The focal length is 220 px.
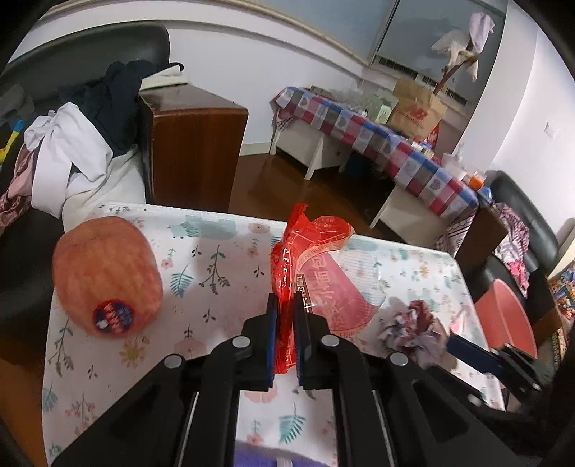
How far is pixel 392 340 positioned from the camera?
16.7 centimetres

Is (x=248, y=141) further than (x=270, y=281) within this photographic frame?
Yes

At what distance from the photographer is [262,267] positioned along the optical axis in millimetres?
196

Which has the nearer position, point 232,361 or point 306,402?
point 232,361

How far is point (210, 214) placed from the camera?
0.204 meters

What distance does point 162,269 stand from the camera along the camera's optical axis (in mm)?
165

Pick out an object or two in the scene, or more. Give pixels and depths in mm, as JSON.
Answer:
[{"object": "red plastic wrapper", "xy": [316, 273], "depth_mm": 151}]

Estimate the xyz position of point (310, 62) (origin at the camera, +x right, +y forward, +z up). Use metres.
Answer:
(0.162, 1.095, 1.200)

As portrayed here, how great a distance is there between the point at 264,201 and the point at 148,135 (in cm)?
83.3

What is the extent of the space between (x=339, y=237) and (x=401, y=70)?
201.1 cm

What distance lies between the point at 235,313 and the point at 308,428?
0.339 feet

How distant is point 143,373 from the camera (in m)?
0.106

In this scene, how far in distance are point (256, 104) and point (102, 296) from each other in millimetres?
1385

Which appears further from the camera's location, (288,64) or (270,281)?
(288,64)

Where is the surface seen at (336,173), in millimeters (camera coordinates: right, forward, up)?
(389, 1612, 543)

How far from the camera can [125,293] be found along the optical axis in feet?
0.304

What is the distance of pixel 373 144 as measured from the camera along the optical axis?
3.212 feet

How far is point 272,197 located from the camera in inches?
45.21
